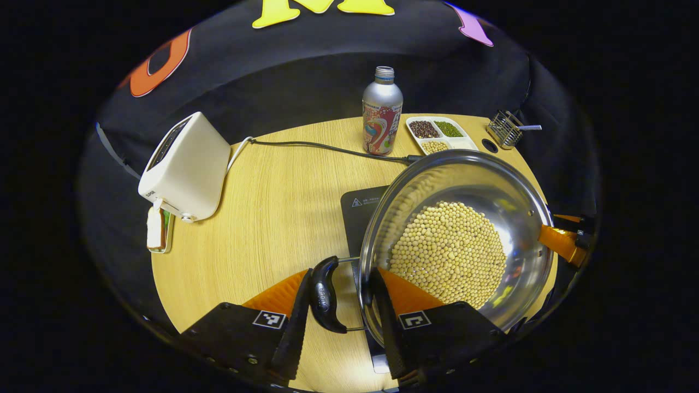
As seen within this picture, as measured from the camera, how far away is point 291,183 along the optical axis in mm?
95

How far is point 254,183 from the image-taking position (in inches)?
3.80

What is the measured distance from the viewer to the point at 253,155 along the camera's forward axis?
109 millimetres

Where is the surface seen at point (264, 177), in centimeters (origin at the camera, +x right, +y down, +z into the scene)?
(-5.2, -1.5, 9.8)

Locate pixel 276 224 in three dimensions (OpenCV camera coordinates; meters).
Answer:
(-0.037, 0.015, 0.084)

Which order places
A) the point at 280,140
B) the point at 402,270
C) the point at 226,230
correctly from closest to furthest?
the point at 402,270, the point at 226,230, the point at 280,140

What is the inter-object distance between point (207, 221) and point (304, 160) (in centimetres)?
7.9

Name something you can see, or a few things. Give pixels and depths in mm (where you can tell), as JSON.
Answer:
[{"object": "pot", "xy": [464, 229]}, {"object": "wooden table", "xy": [261, 218], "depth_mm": 86}, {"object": "black induction cooktop", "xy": [360, 210]}]

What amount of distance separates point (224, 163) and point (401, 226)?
120 mm

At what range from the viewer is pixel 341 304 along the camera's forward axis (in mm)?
64

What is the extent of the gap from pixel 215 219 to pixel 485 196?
148 millimetres

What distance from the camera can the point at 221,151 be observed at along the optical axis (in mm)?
96

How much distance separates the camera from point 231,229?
0.083 meters

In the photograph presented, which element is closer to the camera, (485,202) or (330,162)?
(485,202)

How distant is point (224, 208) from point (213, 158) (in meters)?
0.038

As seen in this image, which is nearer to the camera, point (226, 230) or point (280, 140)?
point (226, 230)

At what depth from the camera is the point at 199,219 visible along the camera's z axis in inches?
3.13

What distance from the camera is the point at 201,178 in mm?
72
